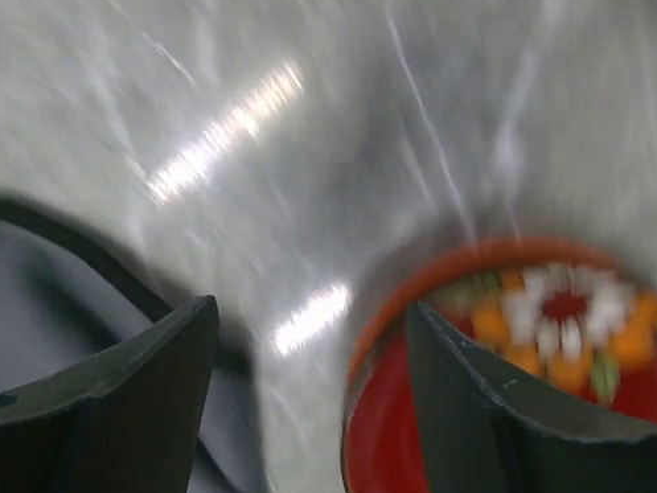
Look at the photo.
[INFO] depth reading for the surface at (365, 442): 20.9 centimeters
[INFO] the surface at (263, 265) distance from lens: 23.9 centimeters
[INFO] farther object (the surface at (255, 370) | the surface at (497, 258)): the surface at (255, 370)
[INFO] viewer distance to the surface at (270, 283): 24.2 centimeters
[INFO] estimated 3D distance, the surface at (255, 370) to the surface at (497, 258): 12.7 centimeters
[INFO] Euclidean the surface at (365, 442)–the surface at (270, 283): 8.2 centimeters
